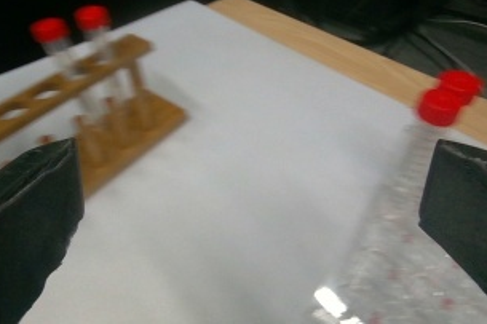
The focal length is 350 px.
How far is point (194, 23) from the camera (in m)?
0.540
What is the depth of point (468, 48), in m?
1.521
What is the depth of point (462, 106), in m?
0.179
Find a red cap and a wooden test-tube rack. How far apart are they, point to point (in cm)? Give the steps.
Red cap: pixel (439, 104), depth ≈ 17.6 cm
Wooden test-tube rack: pixel (115, 139), depth ≈ 34.1 cm
Offset in the image plane ≈ 21.4 cm
Depth offset = 34.1 - 17.6 = 16.5 cm
Distance = √(offset in the image plane² + depth offset²) = √(21.4² + 16.5²) = 27.0 cm
